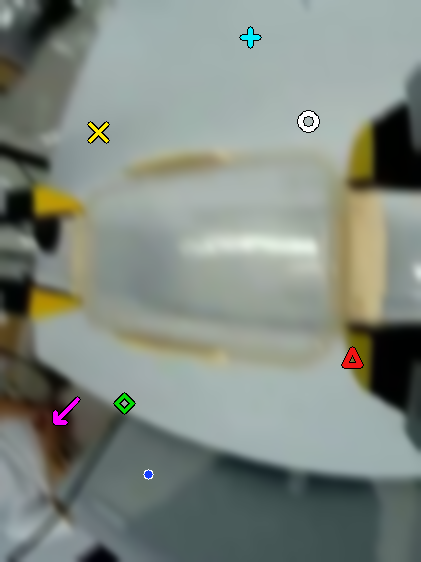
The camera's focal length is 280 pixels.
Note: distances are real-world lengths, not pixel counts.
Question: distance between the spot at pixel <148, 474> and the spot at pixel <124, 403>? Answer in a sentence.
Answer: The distance of the spot at pixel <148, 474> from the spot at pixel <124, 403> is about 10.6 cm.

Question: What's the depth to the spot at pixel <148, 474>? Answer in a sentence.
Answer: The scene depth at the spot at pixel <148, 474> is 28.4 cm.

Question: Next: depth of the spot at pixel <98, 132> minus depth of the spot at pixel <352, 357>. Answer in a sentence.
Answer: Seen from the camera, the spot at pixel <98, 132> lies further off than the spot at pixel <352, 357> by about 28.3 cm.

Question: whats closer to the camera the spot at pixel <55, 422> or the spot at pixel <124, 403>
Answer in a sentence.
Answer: Between the spot at pixel <55, 422> and the spot at pixel <124, 403>, the one more in the foreground is the spot at pixel <124, 403>.

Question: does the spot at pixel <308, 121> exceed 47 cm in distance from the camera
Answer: No

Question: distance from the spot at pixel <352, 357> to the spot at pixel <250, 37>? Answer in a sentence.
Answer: The Euclidean distance from the spot at pixel <352, 357> to the spot at pixel <250, 37> measures 38.6 cm.

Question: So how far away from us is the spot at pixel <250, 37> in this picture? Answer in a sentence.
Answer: Judging by eye, the spot at pixel <250, 37> is 25.5 cm from the camera.

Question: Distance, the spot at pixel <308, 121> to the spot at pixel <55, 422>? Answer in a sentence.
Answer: From the spot at pixel <308, 121> to the spot at pixel <55, 422> it is 84.6 cm.

